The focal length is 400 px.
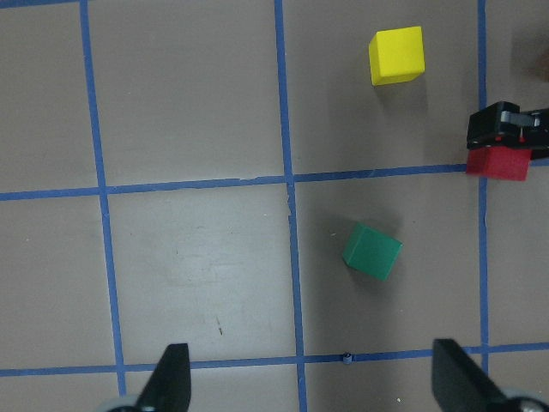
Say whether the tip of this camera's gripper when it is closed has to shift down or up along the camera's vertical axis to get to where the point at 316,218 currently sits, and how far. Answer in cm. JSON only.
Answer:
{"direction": "up", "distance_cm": 4.4}

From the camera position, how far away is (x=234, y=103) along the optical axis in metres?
0.492

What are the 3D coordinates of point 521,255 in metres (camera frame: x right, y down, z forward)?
(0.311, 0.060, 0.503)

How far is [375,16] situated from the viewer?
47.8 centimetres

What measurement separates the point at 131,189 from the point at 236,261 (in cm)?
16.2

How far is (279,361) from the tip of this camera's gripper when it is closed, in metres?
0.392

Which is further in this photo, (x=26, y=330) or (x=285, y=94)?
(x=26, y=330)

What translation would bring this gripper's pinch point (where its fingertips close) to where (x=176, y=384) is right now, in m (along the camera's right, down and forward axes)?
(-0.045, -0.001, -0.032)

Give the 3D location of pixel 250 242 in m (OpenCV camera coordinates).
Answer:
(-0.034, 0.045, 0.510)

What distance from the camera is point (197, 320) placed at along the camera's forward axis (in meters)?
0.522

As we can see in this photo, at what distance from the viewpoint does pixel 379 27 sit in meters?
0.479

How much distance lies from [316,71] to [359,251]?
0.223m

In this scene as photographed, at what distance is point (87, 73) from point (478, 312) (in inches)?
22.79

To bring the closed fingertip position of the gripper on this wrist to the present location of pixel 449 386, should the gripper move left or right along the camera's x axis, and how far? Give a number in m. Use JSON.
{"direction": "right", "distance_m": 0.044}

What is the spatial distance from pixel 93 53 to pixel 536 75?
542 millimetres

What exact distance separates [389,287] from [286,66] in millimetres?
307

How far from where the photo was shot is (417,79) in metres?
0.484

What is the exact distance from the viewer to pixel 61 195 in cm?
50.9

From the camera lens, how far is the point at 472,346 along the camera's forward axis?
516 mm

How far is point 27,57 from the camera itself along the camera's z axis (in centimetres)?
49.3

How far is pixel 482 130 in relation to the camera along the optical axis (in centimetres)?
38.3

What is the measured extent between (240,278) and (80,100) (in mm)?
301

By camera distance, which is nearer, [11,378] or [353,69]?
[353,69]

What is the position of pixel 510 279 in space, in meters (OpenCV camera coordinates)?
(0.298, 0.091, 0.506)
